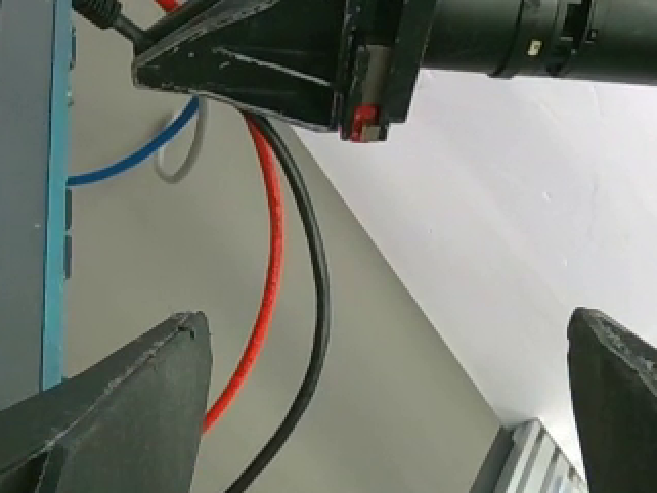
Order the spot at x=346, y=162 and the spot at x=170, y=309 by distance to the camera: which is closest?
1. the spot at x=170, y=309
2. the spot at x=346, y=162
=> 1. the spot at x=170, y=309
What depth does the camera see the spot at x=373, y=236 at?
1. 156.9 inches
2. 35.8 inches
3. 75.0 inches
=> 2. 35.8 inches
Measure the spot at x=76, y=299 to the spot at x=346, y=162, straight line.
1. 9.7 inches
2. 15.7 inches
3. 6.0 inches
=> 2. 15.7 inches
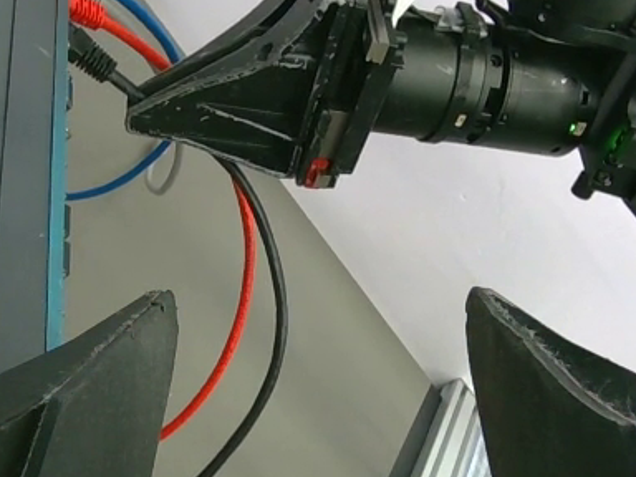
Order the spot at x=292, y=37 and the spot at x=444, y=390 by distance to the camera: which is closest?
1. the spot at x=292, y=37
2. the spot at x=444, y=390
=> 1. the spot at x=292, y=37
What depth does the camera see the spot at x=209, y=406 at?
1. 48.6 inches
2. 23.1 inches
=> 2. 23.1 inches
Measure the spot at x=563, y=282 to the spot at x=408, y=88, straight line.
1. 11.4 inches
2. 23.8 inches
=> 2. 23.8 inches
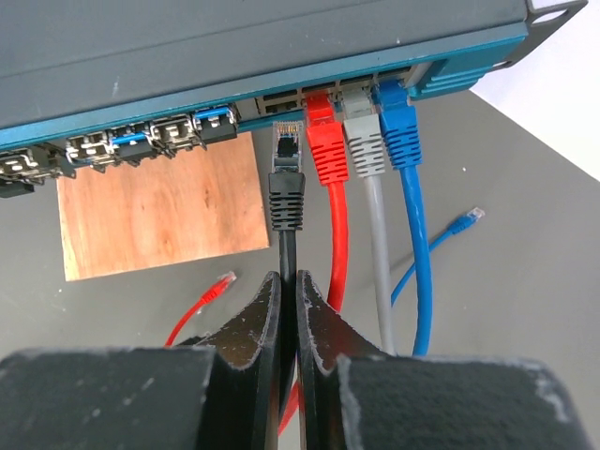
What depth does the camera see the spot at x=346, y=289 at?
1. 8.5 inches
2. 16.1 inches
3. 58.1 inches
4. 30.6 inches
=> 2. 16.1 inches
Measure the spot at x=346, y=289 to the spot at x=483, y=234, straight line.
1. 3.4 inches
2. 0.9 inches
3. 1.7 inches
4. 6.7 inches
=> 4. 6.7 inches
